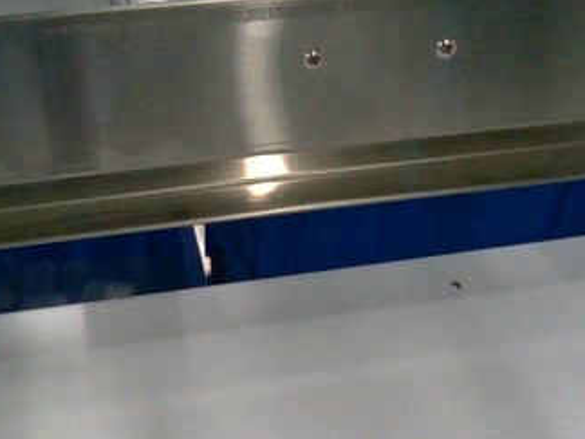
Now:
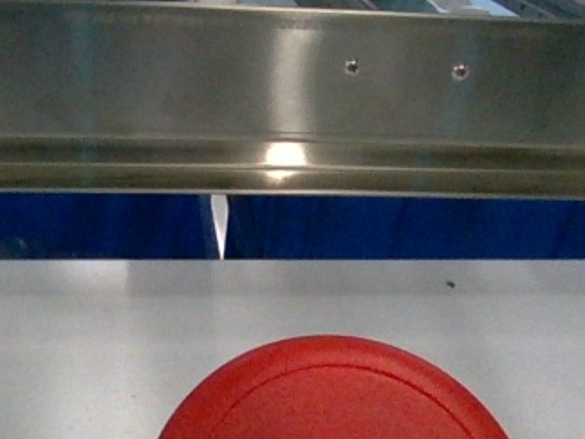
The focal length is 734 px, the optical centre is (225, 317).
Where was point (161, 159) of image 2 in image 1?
[98, 196]
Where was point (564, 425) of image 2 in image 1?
out of view
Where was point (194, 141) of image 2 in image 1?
[133, 171]
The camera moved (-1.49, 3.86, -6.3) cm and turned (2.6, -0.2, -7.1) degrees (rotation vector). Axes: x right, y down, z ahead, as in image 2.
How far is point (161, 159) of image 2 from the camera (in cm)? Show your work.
In image 1: (98, 196)
Lens distortion: small
With the camera's turn undone = (98, 196) rotated by (-2.6, 0.2, 7.1) degrees = (115, 215)
Shift in y = 215 - 159 = 56 px
Pixels from centre = 215 - 317 = -102 px
Depth = (focal length * move down - pixels from centre * move ahead) / shift = (734 * 3.86 - (-102) * (-6.3)) / 56 = (2833.24 - 642.6) / 56 = 2190.64 / 56 = 39.1 cm
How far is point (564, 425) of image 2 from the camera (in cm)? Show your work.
In image 1: out of view, so can't triangulate
Depth by eye: about 40.2 cm
